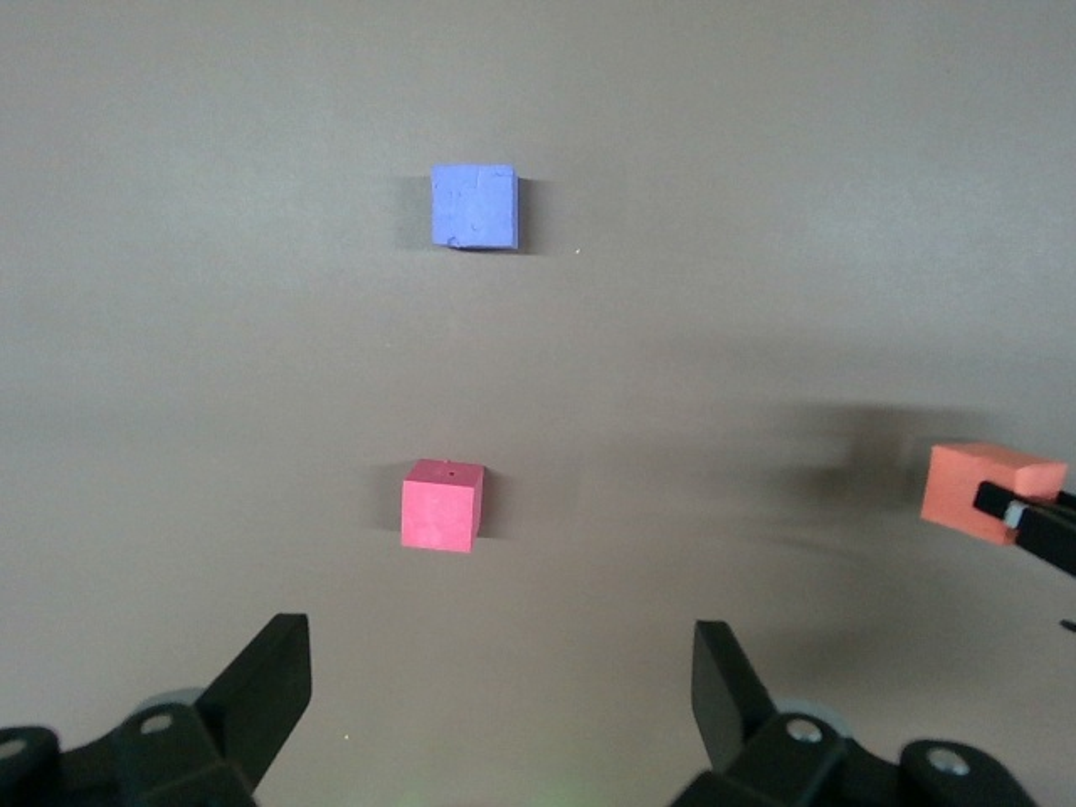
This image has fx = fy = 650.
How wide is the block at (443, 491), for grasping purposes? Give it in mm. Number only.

64

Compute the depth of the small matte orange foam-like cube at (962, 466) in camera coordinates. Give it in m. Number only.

0.477

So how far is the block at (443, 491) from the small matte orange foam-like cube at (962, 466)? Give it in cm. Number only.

39.8

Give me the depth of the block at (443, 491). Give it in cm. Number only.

53.8

